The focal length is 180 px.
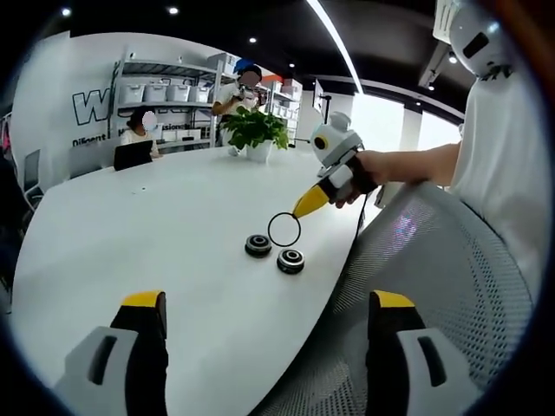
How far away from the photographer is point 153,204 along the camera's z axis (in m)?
0.40

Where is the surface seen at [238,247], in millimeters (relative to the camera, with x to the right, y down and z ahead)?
(-61, 62, 309)

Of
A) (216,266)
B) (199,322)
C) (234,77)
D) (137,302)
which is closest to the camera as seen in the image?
(137,302)

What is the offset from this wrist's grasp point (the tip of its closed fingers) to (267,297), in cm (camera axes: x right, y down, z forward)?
(-1.2, 5.4, 10.5)

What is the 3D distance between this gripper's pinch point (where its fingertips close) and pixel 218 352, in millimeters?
109

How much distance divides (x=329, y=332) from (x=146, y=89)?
8.475 feet

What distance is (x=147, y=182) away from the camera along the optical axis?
54.1 cm

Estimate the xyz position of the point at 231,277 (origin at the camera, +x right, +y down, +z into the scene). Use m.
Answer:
(-0.061, 0.093, 0.243)

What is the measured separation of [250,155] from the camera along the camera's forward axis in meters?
0.99

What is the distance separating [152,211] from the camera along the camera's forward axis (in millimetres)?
367

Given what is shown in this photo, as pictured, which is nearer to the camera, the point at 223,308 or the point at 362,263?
the point at 223,308

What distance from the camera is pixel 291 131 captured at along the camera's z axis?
4.91 meters

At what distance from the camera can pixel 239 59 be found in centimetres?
292.0

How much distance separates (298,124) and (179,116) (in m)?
3.99

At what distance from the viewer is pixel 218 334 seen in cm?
16.1

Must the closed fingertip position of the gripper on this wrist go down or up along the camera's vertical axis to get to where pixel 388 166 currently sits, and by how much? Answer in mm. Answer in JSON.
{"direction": "up", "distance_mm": 137}

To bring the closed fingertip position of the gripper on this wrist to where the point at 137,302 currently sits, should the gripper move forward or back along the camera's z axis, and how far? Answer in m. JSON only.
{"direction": "back", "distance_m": 0.044}

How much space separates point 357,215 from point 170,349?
533 mm

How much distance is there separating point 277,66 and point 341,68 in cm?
183.9

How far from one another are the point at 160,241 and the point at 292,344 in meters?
0.27

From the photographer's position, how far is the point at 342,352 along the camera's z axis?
0.515ft

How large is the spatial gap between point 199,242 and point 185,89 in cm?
247.1

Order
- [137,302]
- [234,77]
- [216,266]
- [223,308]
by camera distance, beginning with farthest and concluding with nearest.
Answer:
[234,77], [216,266], [223,308], [137,302]

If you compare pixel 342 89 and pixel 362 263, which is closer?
pixel 362 263

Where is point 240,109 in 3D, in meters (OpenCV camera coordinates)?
(-0.184, -0.561, 0.883)

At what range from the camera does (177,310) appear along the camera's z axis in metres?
0.17
